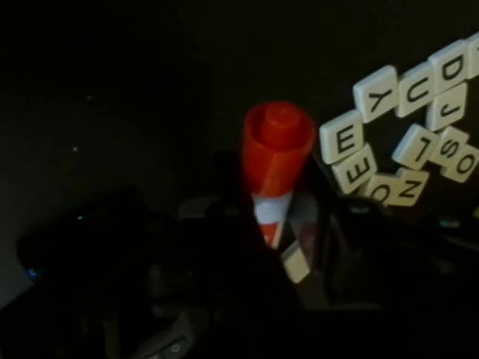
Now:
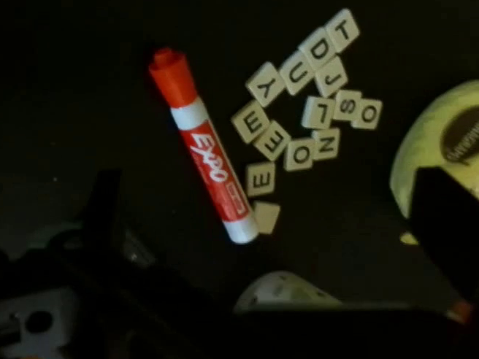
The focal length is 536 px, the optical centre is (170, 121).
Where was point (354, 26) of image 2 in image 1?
out of view
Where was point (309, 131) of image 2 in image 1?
[397, 168]
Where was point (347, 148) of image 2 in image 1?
[426, 198]
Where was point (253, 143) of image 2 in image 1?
[333, 165]
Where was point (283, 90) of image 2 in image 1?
[392, 108]
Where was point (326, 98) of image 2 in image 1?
[431, 132]
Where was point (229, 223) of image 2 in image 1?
hidden
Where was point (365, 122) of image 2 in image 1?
[457, 172]
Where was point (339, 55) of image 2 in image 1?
[467, 82]
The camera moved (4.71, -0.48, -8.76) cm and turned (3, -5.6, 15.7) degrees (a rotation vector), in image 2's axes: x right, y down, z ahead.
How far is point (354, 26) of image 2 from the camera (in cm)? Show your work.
In image 1: out of view, so can't triangulate
Estimated depth ≈ 31.1 cm
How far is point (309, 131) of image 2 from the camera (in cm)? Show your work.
In image 1: (397, 168)
Lens distortion: small
With the camera's turn undone = (397, 168) rotated by (-3, 5.6, -15.7) degrees = (470, 125)
Shift in x = 470 - 309 = 161 px
Pixels from centre = 470 - 170 = 300 px
Depth = (focal length · move right - pixels from centre · move ahead) / shift = (536 · 4.71 - 300 · (-8.76)) / 161 = (2524.56 - (-2628)) / 161 = 5152.56 / 161 = 32.0 cm
